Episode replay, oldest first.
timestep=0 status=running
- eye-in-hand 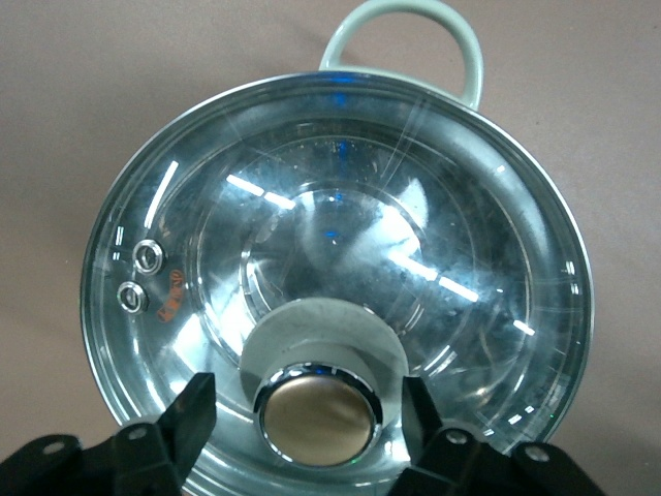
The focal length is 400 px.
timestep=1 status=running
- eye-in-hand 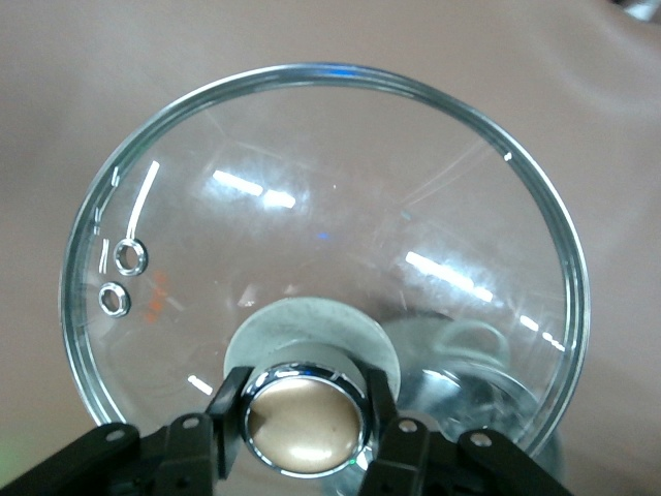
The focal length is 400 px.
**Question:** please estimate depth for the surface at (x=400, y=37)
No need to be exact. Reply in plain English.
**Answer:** The surface at (x=400, y=37) appears at a camera distance of 445 millimeters.

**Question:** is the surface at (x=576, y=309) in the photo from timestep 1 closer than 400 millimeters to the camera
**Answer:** Yes.

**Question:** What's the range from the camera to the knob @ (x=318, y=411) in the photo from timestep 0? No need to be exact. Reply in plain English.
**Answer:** The photo places the knob @ (x=318, y=411) in the photo from timestep 0 at a depth of 130 millimeters.

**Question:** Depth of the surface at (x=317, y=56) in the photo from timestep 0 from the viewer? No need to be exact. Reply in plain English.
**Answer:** Looking through the camera, the surface at (x=317, y=56) in the photo from timestep 0 is about 280 millimeters away.

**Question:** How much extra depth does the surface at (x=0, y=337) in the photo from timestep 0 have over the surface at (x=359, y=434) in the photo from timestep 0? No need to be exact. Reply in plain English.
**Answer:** Seen from the camera, the surface at (x=0, y=337) in the photo from timestep 0 lies further off than the surface at (x=359, y=434) in the photo from timestep 0 by about 217 millimeters.

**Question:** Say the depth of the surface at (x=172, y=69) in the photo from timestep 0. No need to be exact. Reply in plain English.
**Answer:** The surface at (x=172, y=69) in the photo from timestep 0 is at a depth of 286 millimeters.

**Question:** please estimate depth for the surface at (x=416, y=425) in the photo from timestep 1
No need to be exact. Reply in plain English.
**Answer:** The distance between the lens and the surface at (x=416, y=425) in the photo from timestep 1 is 116 millimeters.

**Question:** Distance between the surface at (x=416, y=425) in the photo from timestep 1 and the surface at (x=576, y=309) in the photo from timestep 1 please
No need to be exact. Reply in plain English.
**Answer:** The vector from the surface at (x=416, y=425) in the photo from timestep 1 to the surface at (x=576, y=309) in the photo from timestep 1 has a length of 116 millimeters.

